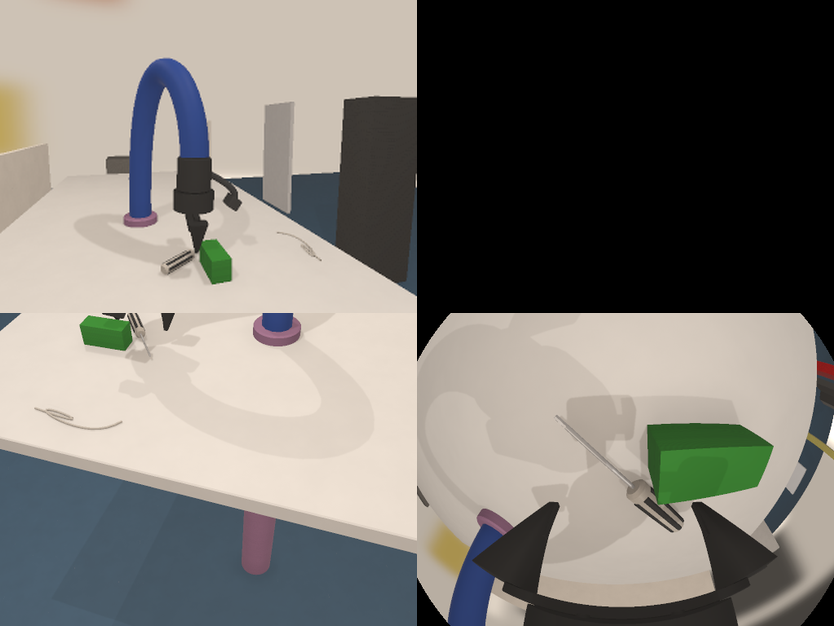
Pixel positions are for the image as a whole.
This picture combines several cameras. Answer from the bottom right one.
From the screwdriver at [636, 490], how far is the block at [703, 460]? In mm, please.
57 millimeters
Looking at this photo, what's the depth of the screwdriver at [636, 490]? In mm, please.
110 millimeters
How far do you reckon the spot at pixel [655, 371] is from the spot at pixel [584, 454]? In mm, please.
78 millimeters
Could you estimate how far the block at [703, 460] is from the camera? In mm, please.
67 millimeters
